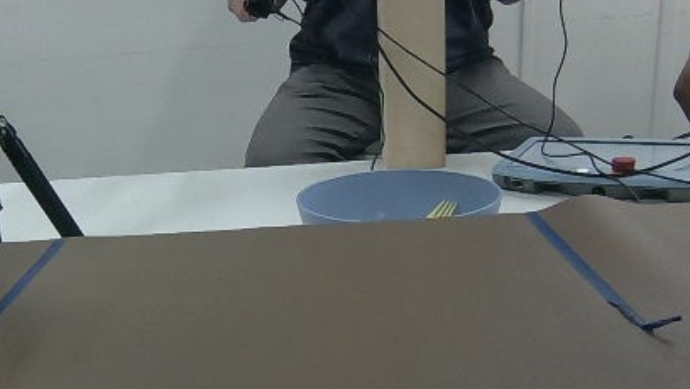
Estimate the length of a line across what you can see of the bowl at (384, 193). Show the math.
Real span ≈ 19.8 cm
Edges: (296, 200), (497, 188)
Span in pixels = sqrt((497 - 296)^2 + (200 - 188)^2) = 201 px
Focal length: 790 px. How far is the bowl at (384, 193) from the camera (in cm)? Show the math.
Depth = focal length * real span / span in pixels = 790 * 19.8 / 201 = 77.8 cm
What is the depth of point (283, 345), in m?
0.458
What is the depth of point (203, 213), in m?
1.103
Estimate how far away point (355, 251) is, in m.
0.603
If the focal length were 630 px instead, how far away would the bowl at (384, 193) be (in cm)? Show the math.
Depth = focal length * real span / span in pixels = 630 * 19.8 / 201 = 62.1 cm
